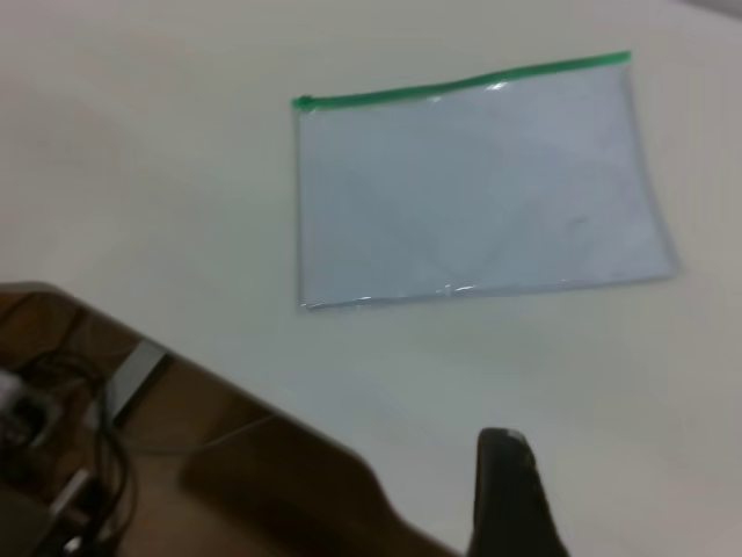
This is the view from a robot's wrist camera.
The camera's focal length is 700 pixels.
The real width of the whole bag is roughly 0.296 m.
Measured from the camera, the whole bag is 0.604 m away.
